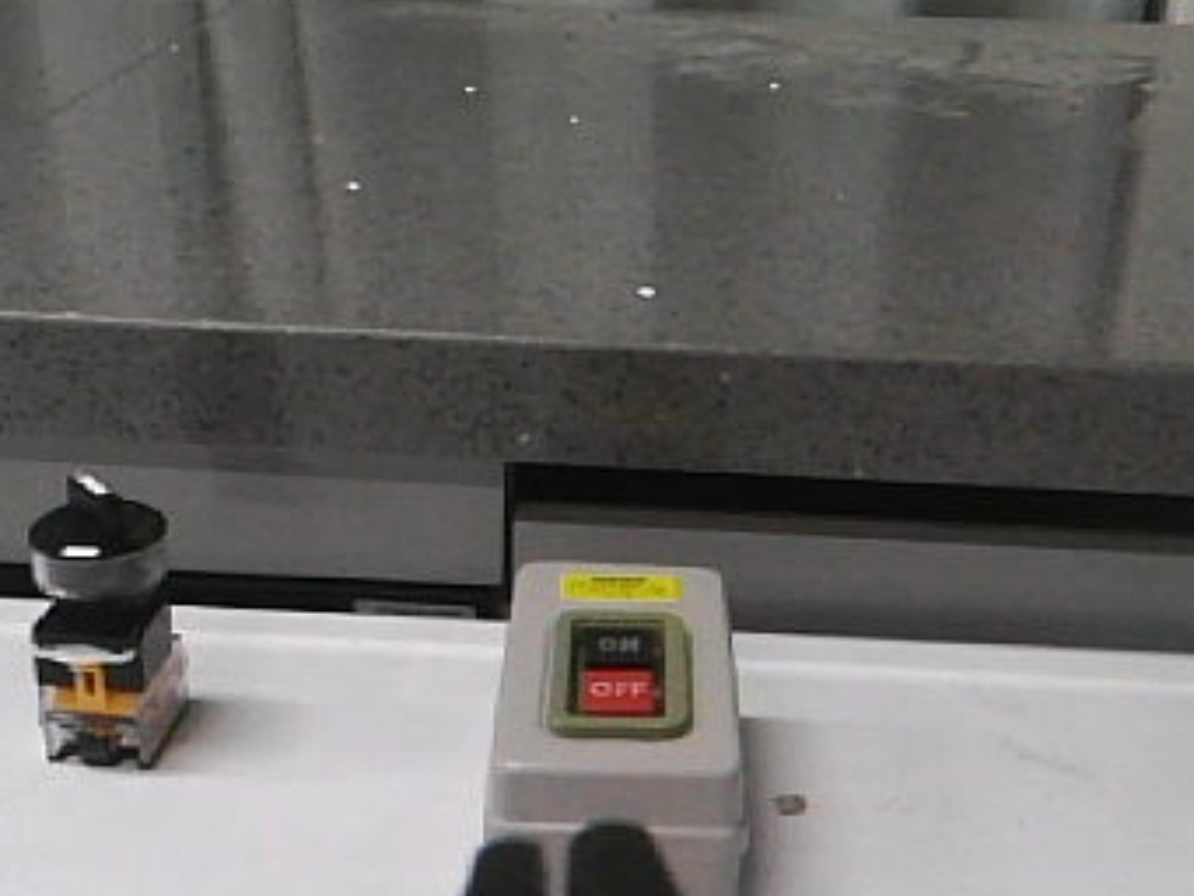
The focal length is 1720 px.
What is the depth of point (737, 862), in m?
0.393
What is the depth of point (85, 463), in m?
0.527
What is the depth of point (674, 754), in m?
0.389
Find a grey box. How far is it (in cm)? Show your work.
Location: (614, 778)
Opposite edges: (493, 740), (744, 758)
Apparent span = √((744 − 493)² + (758 − 740)²) = 252 px
Real span ≈ 5.7 cm
Depth = focal length × real span ÷ apparent span = 1720 × 5.7 ÷ 252 = 38.9 cm
